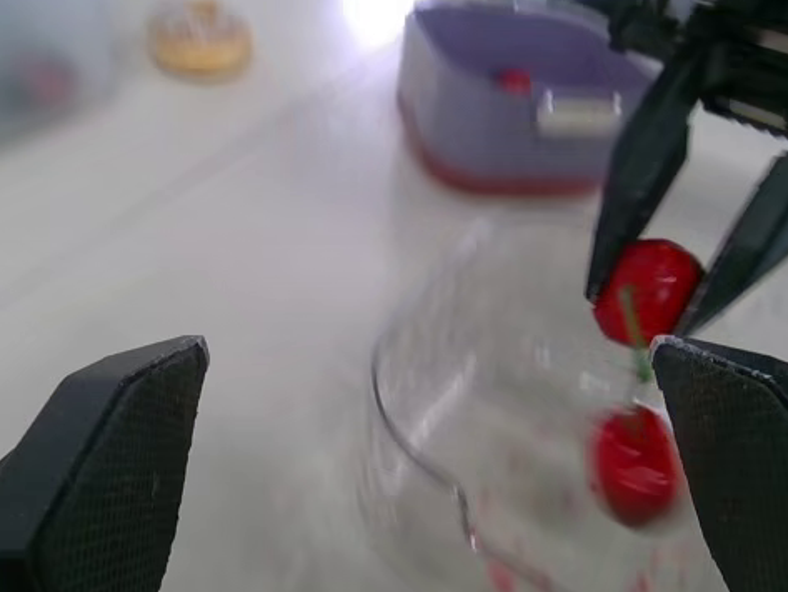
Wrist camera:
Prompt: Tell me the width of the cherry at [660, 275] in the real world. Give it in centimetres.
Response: From the image, the width of the cherry at [660, 275] is estimated at 2.0 cm.

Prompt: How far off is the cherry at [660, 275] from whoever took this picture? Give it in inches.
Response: The cherry at [660, 275] lies at roughly 5.9 in from the camera.

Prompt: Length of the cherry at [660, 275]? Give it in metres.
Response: The object referred to as the cherry at [660, 275] is roughly 0.028 m long.

